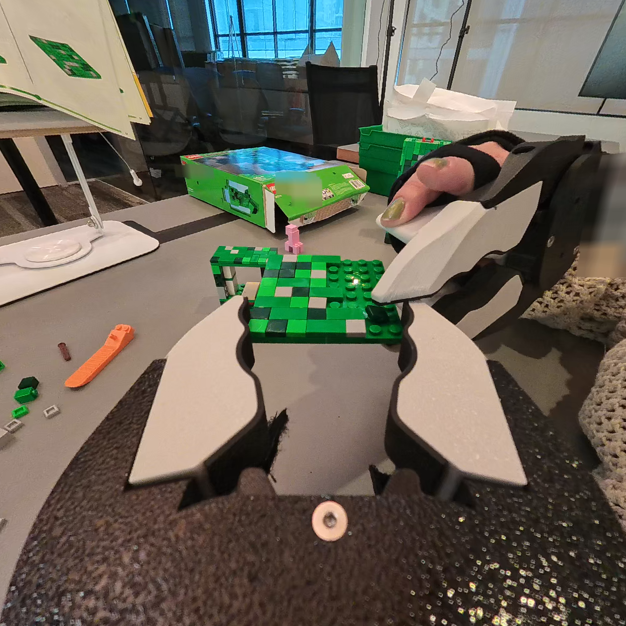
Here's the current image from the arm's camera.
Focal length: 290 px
the white stand at (53,252) to the point at (1,315) dist:
12 centimeters.
estimated 3D distance, the point at (336,122) to the grey table at (167,309):
159 centimeters.
viewer distance to the grey table at (167,309):
34 centimeters.
distance to the white stand at (53,252) minus distance to the point at (49,19):
9 centimeters.
the point at (1,315) distance from lens:
33 centimeters.
the point at (406,268) camera distance:
11 centimeters.
the point at (336,122) camera range:
154 centimeters.
depth at the point at (17,463):
21 centimeters.
